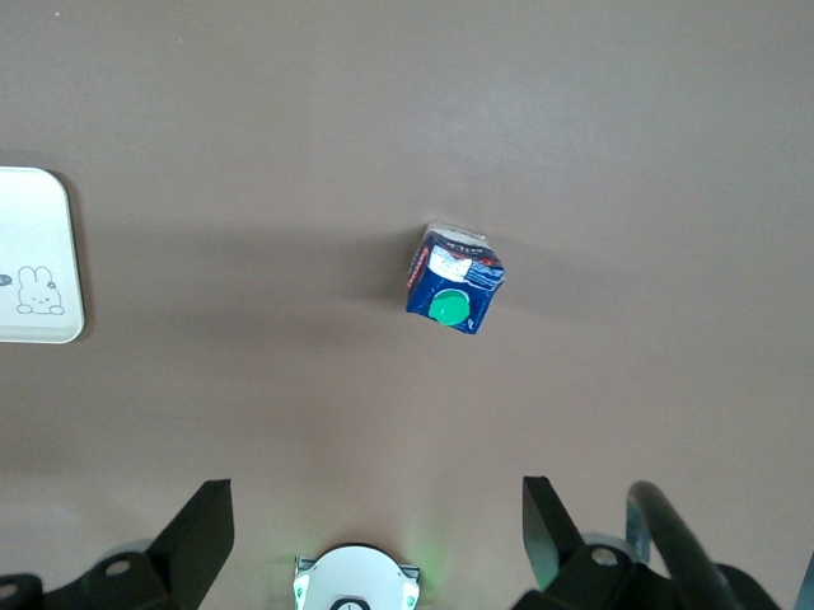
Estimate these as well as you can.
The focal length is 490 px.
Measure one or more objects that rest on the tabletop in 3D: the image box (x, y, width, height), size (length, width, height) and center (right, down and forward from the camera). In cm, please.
- blue milk carton: [406, 222, 99, 112]; [7.2, 7.1, 20.4]; [4.1, -4.3, 51.0] cm

